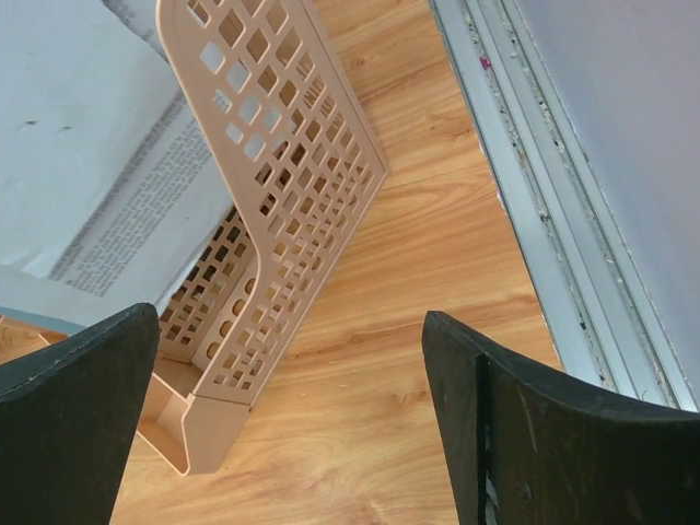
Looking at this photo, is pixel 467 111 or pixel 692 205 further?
pixel 467 111

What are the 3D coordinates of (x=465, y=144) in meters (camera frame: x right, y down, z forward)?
(0.103, -0.106, 0.434)

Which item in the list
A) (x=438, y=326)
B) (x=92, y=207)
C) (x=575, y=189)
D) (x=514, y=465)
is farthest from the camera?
(x=575, y=189)

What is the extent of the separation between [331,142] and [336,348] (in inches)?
6.79

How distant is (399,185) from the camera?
441 millimetres

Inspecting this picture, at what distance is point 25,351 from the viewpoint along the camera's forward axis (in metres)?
0.521

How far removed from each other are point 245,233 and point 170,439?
19.8cm

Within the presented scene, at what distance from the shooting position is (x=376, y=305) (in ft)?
1.338

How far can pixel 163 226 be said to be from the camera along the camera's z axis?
32.1 cm

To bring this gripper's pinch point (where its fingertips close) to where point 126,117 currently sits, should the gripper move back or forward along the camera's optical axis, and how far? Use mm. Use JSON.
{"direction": "forward", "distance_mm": 113}

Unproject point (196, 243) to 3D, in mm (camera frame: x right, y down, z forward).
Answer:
(-117, -15, 349)

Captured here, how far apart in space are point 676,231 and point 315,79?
25.1 cm

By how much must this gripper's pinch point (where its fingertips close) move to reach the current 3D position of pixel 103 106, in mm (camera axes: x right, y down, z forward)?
(-118, -105, 102)

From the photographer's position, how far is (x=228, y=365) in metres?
0.358

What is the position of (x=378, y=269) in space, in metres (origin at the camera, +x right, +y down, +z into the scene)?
(0.025, 0.006, 0.419)

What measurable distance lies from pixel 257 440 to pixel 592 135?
0.386m

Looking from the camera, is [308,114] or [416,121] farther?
[416,121]

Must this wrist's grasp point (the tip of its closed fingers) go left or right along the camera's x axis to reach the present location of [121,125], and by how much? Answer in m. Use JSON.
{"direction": "left", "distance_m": 0.113}

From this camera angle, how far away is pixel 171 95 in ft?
0.905

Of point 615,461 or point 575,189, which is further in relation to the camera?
point 575,189

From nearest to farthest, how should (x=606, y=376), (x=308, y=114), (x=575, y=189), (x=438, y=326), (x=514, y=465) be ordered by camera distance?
(x=514, y=465)
(x=438, y=326)
(x=308, y=114)
(x=606, y=376)
(x=575, y=189)

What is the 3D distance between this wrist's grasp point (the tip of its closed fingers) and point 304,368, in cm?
27.2

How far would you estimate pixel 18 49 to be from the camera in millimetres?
209

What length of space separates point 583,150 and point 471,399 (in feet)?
1.340

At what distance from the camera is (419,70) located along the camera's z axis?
18.84 inches

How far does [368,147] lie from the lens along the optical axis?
0.400 meters

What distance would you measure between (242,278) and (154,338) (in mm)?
314
